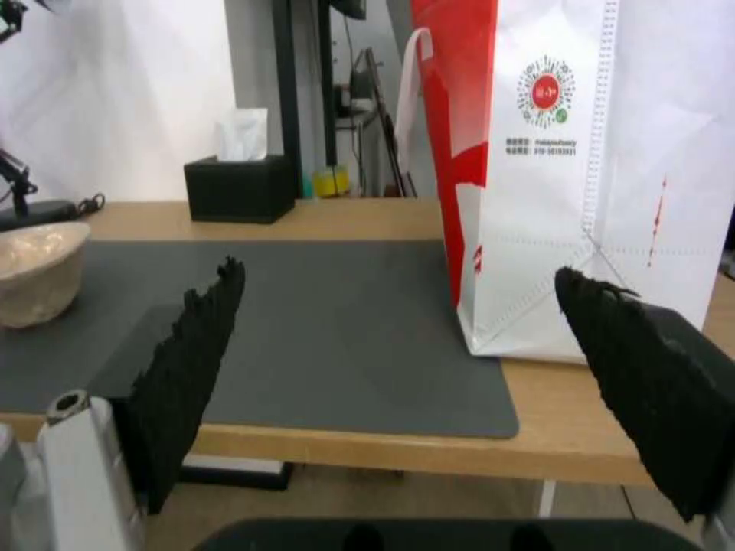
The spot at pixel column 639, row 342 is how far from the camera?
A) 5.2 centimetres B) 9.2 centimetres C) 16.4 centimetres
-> B
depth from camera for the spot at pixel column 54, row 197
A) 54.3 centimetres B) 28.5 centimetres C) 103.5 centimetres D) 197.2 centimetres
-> C
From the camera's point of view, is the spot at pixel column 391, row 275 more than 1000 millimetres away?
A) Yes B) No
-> B
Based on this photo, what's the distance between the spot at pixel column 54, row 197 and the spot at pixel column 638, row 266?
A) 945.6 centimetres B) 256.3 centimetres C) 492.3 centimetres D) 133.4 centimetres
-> D
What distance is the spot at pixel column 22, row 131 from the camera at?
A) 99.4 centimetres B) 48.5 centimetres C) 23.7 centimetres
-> A
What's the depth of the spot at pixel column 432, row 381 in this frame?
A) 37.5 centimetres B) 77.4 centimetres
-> A
